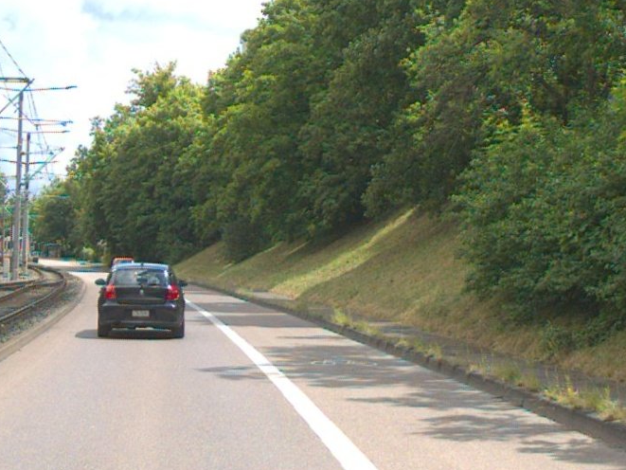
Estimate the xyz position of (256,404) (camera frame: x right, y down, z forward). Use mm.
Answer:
(-618, 1746, 16527)

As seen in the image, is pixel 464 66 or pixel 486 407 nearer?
pixel 486 407

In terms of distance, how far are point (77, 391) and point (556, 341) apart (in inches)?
287

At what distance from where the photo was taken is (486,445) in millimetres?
13051

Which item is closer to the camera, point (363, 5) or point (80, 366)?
point (80, 366)

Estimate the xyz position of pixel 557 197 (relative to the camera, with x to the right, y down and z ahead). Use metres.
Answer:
(3.59, -0.53, 22.79)

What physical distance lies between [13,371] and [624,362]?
7.99 meters

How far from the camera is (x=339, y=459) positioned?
39.4 ft

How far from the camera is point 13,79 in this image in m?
51.9

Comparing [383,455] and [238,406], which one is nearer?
[383,455]

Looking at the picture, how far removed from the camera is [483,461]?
12.0m

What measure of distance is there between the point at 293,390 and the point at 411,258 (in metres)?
29.3

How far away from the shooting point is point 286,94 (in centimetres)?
7889

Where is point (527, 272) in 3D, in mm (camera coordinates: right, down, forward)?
(3251, 551, 23548)

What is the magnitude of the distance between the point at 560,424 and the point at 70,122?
39144 mm

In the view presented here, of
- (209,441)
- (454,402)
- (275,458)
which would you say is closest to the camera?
(275,458)

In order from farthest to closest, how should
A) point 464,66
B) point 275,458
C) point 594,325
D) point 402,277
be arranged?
point 402,277
point 464,66
point 594,325
point 275,458

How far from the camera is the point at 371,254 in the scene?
58567 mm

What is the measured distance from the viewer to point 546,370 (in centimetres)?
1956

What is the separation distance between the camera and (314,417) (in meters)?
15.1

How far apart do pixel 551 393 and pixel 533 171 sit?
27.7 ft

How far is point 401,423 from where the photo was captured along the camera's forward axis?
14.7 metres

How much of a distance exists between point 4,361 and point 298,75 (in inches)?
2284
